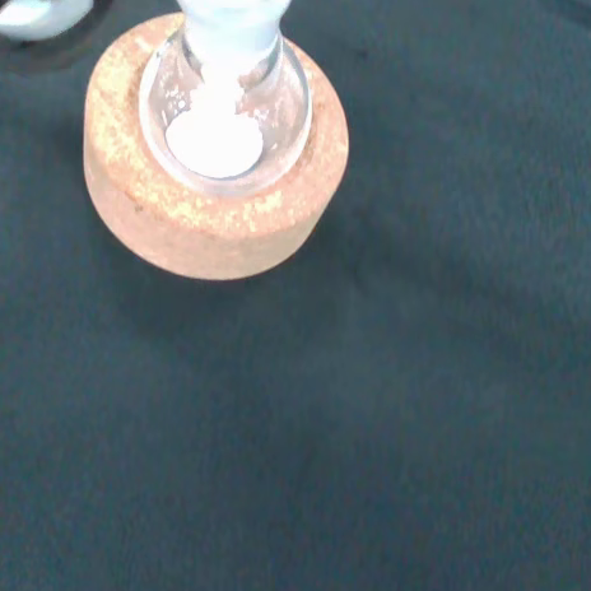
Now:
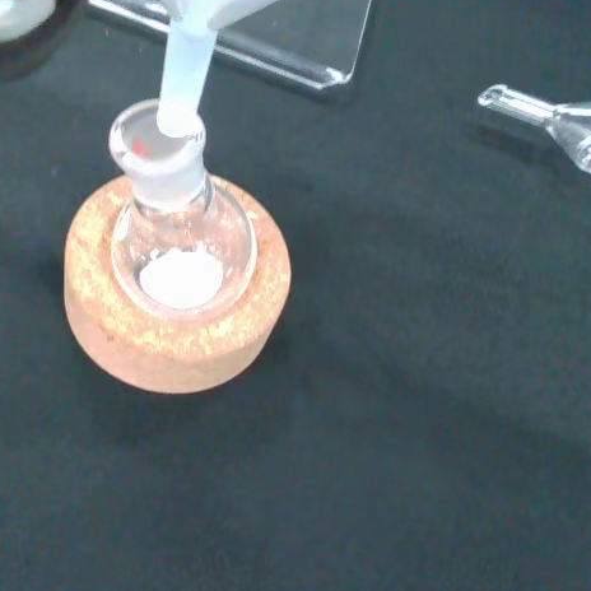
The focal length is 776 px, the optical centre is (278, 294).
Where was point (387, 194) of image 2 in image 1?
[453, 65]
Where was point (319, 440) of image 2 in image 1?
[371, 340]
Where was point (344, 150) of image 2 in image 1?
[404, 13]
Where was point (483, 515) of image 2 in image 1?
[554, 429]
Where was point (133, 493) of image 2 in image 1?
[162, 390]
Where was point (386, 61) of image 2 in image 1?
out of view
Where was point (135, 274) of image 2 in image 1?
[168, 135]
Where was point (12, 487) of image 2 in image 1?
[23, 377]
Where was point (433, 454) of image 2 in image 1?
[500, 360]
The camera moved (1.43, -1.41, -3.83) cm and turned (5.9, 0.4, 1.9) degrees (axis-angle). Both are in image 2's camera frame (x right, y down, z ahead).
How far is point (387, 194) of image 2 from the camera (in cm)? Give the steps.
Match in image 1: (453, 65)
Lens distortion: small
Corrected for the turn = (453, 65) rotated by (-5.9, -0.4, -1.9) degrees = (437, 144)
Shift in x = 437 - 387 = 50 px
Pixels from centre = 437 - 278 = 159 px
Depth = (focal length × move right - pixels from centre × move ahead) / shift = (776 × 1.43 - 159 × (-3.83)) / 50 = (1109.68 - (-608.97)) / 50 = 1718.65 / 50 = 34.4 cm
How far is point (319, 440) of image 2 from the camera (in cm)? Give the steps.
Match in image 1: (371, 340)
Lens distortion: small
Corrected for the turn = (371, 340) rotated by (-5.9, -0.4, -1.9) degrees = (369, 418)
Shift in x = 369 - 319 = 50 px
Pixels from centre = 369 - 278 = 91 px
Depth = (focal length × move right - pixels from centre × move ahead) / shift = (776 × 1.43 - 91 × (-3.83)) / 50 = (1109.68 - (-348.53)) / 50 = 1458.21 / 50 = 29.2 cm
